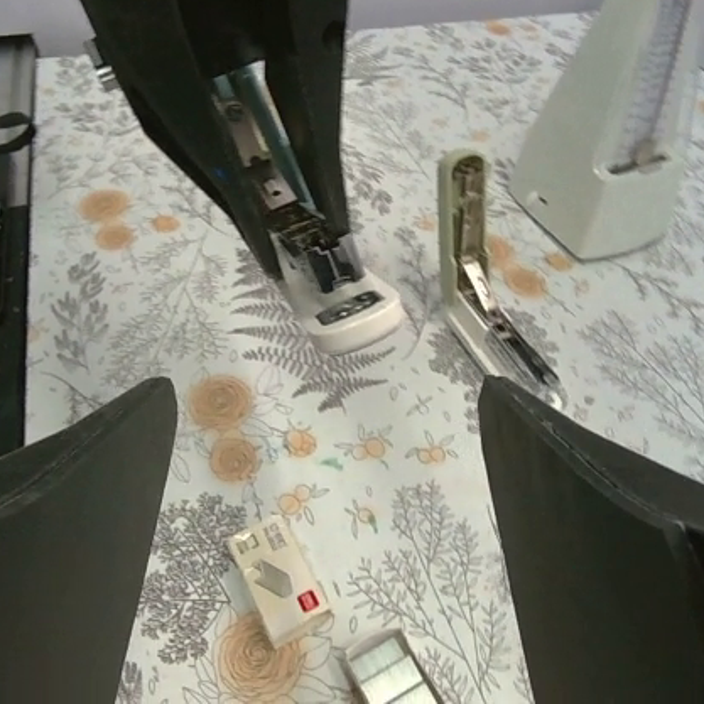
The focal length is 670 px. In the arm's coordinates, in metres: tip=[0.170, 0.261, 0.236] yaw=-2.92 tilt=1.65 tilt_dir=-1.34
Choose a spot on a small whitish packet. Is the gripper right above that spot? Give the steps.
Small whitish packet: at (286, 590)
Spot straight below the gripper: (309, 678)
Offset right in the image ≈ -0.012 m
Offset up in the image ≈ 0.033 m
Image right, in the arm's axes = (cos(yaw), sin(yaw)) = (cos(-2.92), sin(-2.92)) = (-0.976, -0.220)
Image up, in the arm's axes = (-sin(yaw), cos(yaw)) = (0.220, -0.976)
Move = offset right × image right + offset up × image up = -0.012 × (-0.976, -0.220) + 0.033 × (0.220, -0.976) = (0.019, -0.030) m
Goal = tip + move = (0.170, 0.261) + (0.019, -0.030) = (0.189, 0.231) m
Length of the move = √(0.019² + (-0.030)²) = 0.036 m
Lined up (within 0.02 m)? 0.036 ≥ 0.02, so no
